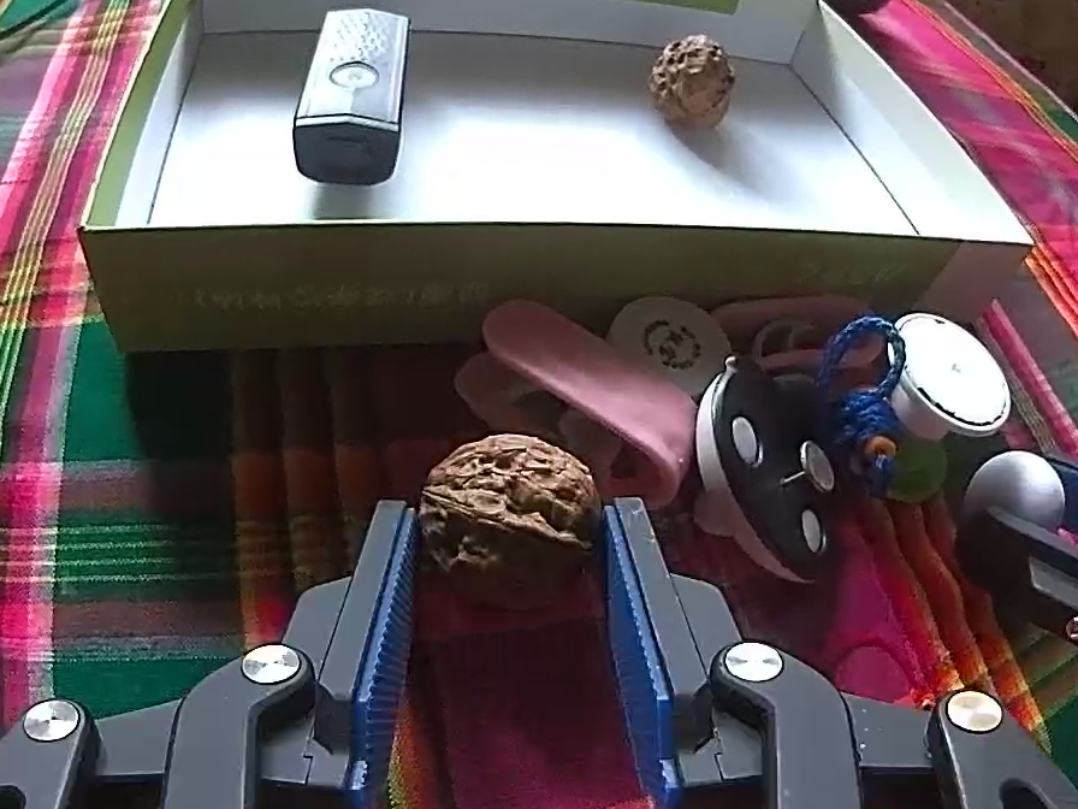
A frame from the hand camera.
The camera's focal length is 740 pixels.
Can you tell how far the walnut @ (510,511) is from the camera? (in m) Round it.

Somewhere near 0.11 metres.

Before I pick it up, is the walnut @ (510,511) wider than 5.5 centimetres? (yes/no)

no

